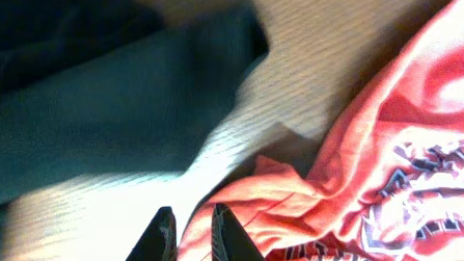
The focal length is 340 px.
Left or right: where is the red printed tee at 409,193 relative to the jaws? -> Right
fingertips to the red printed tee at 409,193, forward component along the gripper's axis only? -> 13.6 cm
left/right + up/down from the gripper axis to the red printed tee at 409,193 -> Right by 16.8 cm, then down by 9.6 cm
